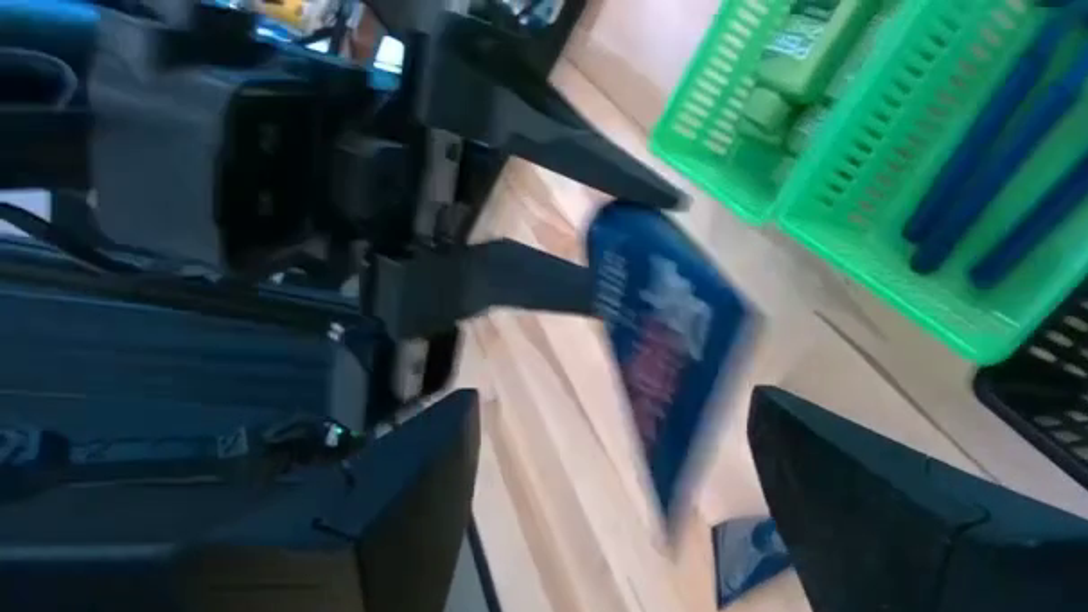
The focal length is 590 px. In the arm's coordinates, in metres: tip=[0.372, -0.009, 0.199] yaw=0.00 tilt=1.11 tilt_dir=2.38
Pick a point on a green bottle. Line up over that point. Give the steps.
Green bottle: at (803, 54)
Spot straight below the gripper: (653, 422)
Offset right in the image ≈ -0.043 m, after correcting for the viewing angle (in raw pixels, the point is right of the landing spot)
Offset up in the image ≈ 0.196 m
Image right, in the arm's axes = (cos(yaw), sin(yaw)) = (cos(0.00), sin(0.00)) = (1.000, 0.000)
Image up, in the arm's axes = (-sin(yaw), cos(yaw)) = (0.000, 1.000)
Move = offset right · image right + offset up · image up = -0.043 · (1.000, 0.000) + 0.196 · (0.000, 1.000) = (-0.043, 0.196) m
Target = tip + move = (0.372, -0.009) + (-0.043, 0.196) = (0.329, 0.187) m
Distance to move = √((-0.043)² + 0.196²) = 0.201 m
Lined up before the move (within 0.02 m)? 0.201 ≥ 0.02, so no
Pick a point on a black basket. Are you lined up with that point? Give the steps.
Black basket: at (1067, 393)
Spot straight below the gripper: (653, 422)
Offset right in the image ≈ 0.015 m
Offset up in the image ≈ 0.022 m
Image right, in the arm's axes = (cos(yaw), sin(yaw)) = (cos(0.00), sin(0.00)) = (1.000, 0.000)
Image up, in the arm's axes = (-sin(yaw), cos(yaw)) = (0.000, 1.000)
Move = offset right · image right + offset up · image up = 0.015 · (1.000, 0.000) + 0.022 · (0.000, 1.000) = (0.015, 0.022) m
Target = tip + move = (0.372, -0.009) + (0.015, 0.022) = (0.387, 0.013) m
Distance to move = √(0.015² + 0.022²) = 0.027 m
Lined up (within 0.02 m)? 0.027 ≥ 0.02, so no
